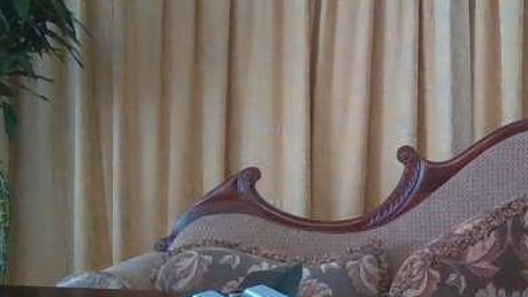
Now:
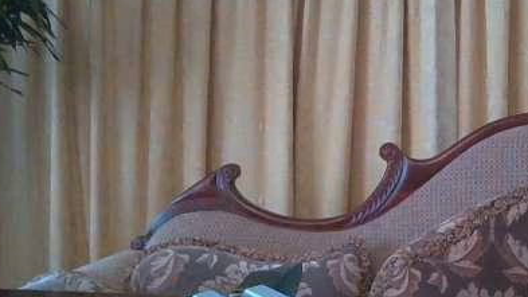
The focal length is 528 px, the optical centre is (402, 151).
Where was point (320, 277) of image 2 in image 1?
[340, 278]
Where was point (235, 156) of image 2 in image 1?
[255, 159]
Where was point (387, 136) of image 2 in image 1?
[404, 139]
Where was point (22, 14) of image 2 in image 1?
[48, 22]
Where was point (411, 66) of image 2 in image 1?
[426, 70]
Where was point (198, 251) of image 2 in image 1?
[220, 253]
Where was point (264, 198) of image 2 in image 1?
[282, 200]
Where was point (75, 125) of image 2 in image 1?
[98, 130]
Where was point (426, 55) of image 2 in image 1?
[441, 59]
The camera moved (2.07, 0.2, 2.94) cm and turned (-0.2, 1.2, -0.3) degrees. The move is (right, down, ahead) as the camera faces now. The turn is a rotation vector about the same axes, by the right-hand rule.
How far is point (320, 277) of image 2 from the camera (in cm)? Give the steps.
Same point in image 1: (340, 278)
Lens distortion: small
Corrected for the turn = (340, 278) rotated by (0.2, -1.2, 0.3) degrees = (328, 276)
Disparity in x = 328 - 320 = 8 px, too small to triangulate
Depth ≈ 154.0 cm
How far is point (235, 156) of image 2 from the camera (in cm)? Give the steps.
Same point in image 1: (255, 159)
Lens distortion: small
Corrected for the turn = (255, 159) rotated by (0.2, -1.2, 0.3) degrees = (243, 156)
Disparity in x = 243 - 235 = 8 px, too small to triangulate
Depth ≈ 236.1 cm
